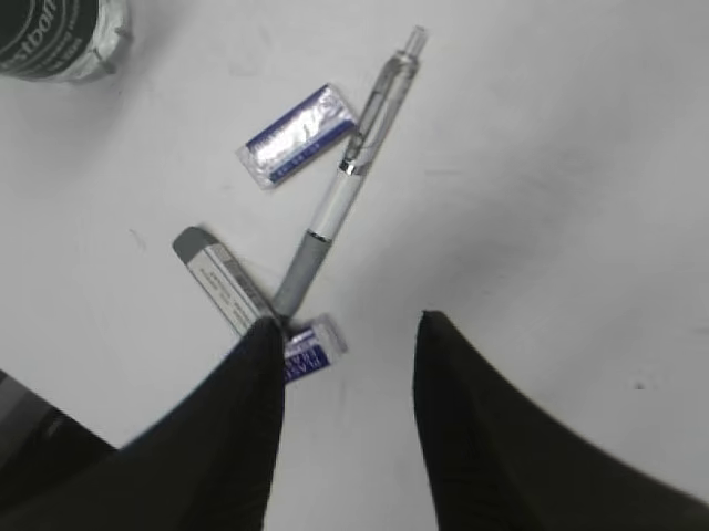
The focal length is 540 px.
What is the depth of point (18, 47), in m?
0.166
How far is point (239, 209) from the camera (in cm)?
23.3
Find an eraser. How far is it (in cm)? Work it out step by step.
Pixel: (316, 352)
Edges: (299, 330), (319, 369)
Apparent size = √((319 − 299)² + (369 − 330)²) = 44 px
Real size ≈ 2.0 cm
Distance = focal length × real size ÷ apparent size = 540 × 2.0 ÷ 44 = 24.5 cm
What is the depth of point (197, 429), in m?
0.076
